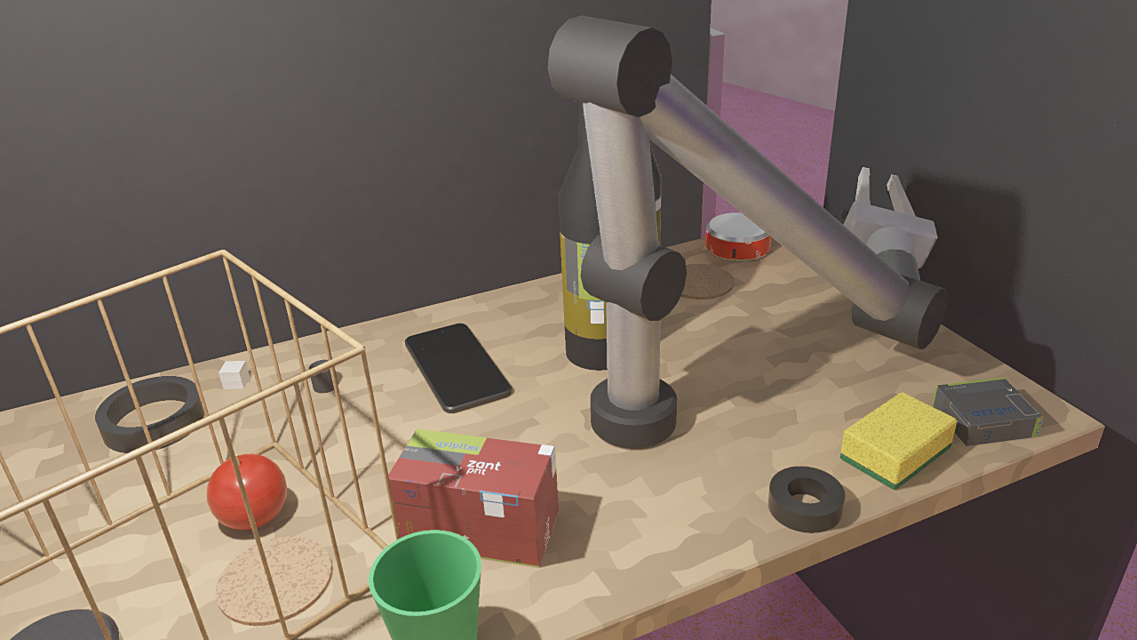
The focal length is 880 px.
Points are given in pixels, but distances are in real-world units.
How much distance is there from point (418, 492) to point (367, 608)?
96 millimetres

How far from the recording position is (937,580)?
1.263 metres

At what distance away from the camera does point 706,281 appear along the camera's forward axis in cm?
109.6

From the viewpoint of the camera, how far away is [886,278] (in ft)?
2.715

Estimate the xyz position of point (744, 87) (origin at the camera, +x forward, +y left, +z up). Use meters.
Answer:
(4.193, -0.837, 1.103)

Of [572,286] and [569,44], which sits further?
[572,286]

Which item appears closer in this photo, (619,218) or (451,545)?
(451,545)

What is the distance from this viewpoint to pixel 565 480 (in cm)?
79.8

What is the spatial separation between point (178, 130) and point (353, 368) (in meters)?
0.376

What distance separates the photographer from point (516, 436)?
2.806ft

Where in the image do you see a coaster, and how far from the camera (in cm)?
(706, 282), 109.4 cm

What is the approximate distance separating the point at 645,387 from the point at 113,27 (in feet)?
2.346

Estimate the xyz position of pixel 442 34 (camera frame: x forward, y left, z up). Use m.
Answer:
(1.138, 0.162, 0.368)

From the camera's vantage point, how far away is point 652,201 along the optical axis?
2.375ft

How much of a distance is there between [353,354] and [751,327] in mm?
540

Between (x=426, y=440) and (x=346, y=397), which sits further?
(x=346, y=397)

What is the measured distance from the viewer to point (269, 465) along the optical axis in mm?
751

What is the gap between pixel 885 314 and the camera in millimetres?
851
